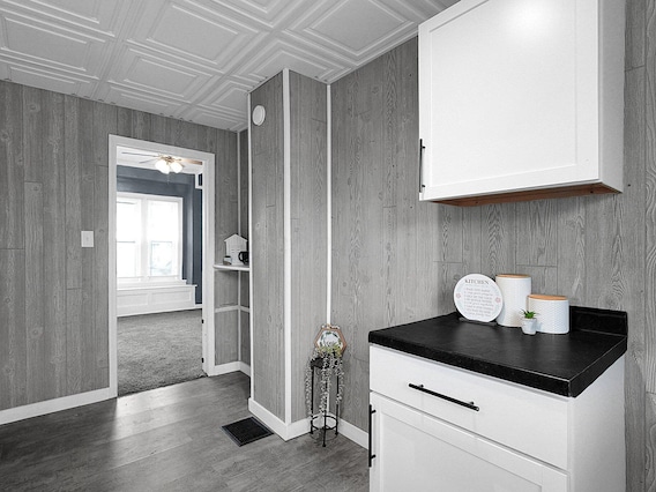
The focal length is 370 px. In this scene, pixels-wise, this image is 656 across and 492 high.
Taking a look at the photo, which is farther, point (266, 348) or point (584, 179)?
point (266, 348)

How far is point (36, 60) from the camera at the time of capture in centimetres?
236

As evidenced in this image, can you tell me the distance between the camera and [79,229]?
2957 millimetres

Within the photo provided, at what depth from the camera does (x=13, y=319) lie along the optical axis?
2.67 m

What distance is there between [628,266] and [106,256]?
3.44m

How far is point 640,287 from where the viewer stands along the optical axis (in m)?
1.31

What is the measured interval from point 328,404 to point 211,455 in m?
0.82

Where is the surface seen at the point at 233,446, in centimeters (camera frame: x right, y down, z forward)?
(-61, 130, 237)

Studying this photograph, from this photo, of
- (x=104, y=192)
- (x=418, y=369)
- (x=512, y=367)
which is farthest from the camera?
(x=104, y=192)

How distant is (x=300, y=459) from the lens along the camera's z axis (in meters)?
2.24

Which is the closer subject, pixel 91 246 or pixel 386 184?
pixel 386 184

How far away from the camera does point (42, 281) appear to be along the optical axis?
2.79m

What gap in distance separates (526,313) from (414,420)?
1.90ft

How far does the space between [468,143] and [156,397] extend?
313 centimetres

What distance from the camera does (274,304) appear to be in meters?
2.60

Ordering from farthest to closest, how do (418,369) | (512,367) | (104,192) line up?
(104,192)
(418,369)
(512,367)

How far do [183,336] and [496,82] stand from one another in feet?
16.9

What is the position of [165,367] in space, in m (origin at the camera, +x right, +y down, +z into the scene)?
(-1.74, 1.31, 3.90)

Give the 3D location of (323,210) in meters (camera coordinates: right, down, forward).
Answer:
(-0.03, -0.26, 2.66)

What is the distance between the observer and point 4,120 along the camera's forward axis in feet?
8.67

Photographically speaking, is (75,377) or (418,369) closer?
(418,369)

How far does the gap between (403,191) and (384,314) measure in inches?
30.2

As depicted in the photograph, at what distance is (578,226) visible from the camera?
1.45 meters
